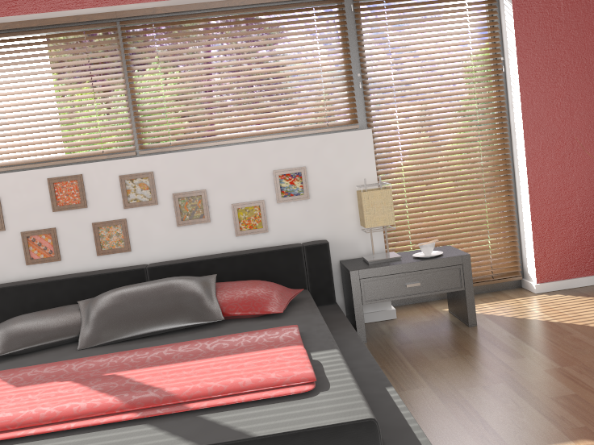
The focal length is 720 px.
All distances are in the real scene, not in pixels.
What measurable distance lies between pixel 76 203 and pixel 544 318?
2.81m

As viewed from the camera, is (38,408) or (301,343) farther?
(301,343)

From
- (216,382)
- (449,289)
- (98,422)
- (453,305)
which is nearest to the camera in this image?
(98,422)

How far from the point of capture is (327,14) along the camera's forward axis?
4557 millimetres

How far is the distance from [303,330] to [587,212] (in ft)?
7.83

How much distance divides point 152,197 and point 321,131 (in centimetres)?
115

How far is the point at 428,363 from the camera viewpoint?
3556mm

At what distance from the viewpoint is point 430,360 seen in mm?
3588

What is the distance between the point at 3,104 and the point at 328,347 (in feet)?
8.99

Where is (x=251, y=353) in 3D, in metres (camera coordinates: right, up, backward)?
(-0.18, -0.52, -2.86)

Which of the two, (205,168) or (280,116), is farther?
(280,116)

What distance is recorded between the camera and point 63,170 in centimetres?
425

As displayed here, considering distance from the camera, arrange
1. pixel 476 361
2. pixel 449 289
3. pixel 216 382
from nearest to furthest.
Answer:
pixel 216 382, pixel 476 361, pixel 449 289

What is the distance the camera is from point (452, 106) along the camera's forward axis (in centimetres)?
475

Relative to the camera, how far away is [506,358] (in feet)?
11.4

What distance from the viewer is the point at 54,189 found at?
425 centimetres

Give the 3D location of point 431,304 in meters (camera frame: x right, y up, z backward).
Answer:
(0.90, -0.55, -4.74)

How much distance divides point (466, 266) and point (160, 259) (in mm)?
1814

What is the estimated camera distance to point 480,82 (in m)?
4.75

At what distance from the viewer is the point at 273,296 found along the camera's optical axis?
372 centimetres

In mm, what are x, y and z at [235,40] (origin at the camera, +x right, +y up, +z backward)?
(-387, 1145, -4529)

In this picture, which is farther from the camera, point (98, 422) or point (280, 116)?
point (280, 116)

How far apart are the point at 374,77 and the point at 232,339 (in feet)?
7.46
